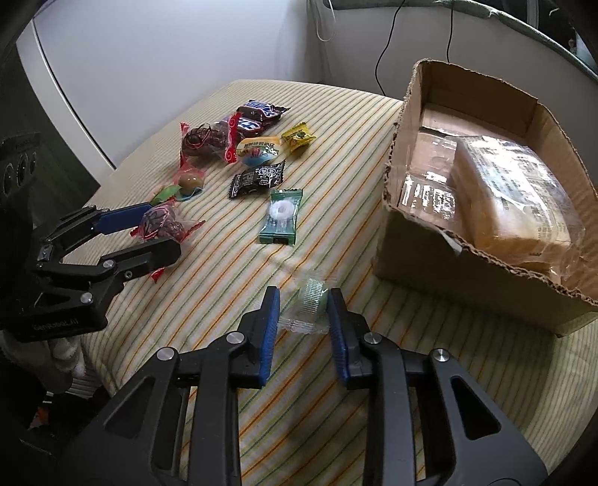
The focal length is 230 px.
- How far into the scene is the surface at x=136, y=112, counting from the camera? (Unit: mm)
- 286 millimeters or so.
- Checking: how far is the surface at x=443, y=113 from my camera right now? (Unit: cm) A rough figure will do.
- 20 centimeters, roughly.
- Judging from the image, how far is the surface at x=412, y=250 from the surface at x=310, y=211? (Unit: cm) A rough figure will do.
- Straight line: 9 centimeters.
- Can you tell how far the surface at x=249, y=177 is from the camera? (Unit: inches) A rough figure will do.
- I'd estimate 7 inches.
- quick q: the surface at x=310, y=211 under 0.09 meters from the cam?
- No
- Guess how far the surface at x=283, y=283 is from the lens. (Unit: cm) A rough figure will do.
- It's roughly 14 centimeters from the lens.
